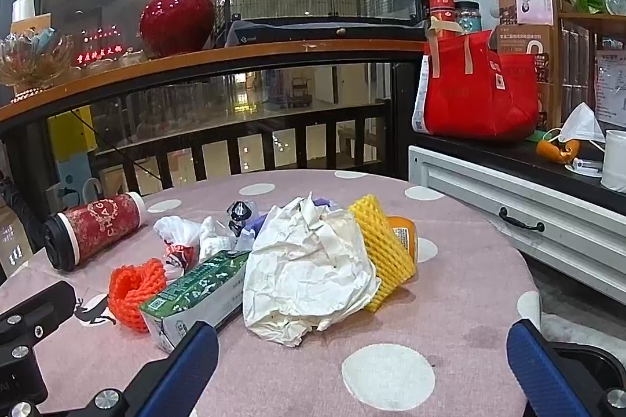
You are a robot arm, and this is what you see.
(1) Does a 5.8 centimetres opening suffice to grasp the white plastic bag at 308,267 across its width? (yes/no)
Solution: No
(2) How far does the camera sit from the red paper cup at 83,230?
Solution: The camera is 15.5 inches from the red paper cup at 83,230.
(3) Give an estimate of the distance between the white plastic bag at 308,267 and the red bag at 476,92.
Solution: I get 24.4 inches.
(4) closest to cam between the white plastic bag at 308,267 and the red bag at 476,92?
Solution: Going with the white plastic bag.
